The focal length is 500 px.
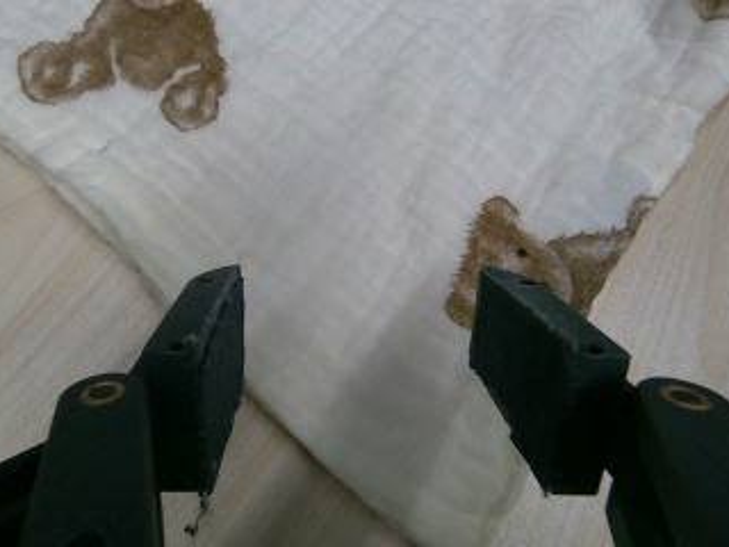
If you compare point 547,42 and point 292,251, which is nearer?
point 292,251

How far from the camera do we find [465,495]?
0.11 meters

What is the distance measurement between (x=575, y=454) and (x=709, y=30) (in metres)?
0.18

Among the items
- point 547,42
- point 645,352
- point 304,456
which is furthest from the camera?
point 547,42

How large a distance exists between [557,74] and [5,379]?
0.598ft

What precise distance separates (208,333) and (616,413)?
0.06 metres

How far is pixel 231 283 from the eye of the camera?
0.09 m

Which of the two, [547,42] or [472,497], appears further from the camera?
[547,42]

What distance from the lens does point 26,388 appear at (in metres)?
0.11

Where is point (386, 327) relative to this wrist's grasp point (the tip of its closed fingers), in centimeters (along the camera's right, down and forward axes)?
(0.7, 0.6, 1.3)

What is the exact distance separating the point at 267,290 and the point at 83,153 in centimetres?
6.7

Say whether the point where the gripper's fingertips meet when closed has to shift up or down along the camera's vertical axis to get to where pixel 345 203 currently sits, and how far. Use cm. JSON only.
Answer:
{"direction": "up", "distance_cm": 2.7}

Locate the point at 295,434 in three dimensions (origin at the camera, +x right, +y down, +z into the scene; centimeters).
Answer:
(-1.6, 3.7, 11.4)

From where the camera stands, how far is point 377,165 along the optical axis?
144 millimetres

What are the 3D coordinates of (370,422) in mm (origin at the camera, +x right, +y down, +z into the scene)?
(1, 35, 117)

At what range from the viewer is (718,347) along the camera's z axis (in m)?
0.14

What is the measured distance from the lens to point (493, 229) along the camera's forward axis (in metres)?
0.14

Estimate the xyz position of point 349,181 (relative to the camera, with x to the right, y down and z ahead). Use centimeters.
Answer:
(-0.5, -2.6, 14.1)

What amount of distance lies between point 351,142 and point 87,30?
0.09m

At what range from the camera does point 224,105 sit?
0.14 meters

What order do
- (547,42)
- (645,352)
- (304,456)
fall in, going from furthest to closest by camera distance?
(547,42)
(645,352)
(304,456)

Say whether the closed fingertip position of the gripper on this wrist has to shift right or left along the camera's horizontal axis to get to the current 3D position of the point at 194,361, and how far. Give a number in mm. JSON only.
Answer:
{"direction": "left", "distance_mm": 22}

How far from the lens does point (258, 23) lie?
0.16 m

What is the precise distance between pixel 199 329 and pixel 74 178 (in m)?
0.09

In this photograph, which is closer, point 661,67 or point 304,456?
point 304,456

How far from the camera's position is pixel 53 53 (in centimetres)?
14.5

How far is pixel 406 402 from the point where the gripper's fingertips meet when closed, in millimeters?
27
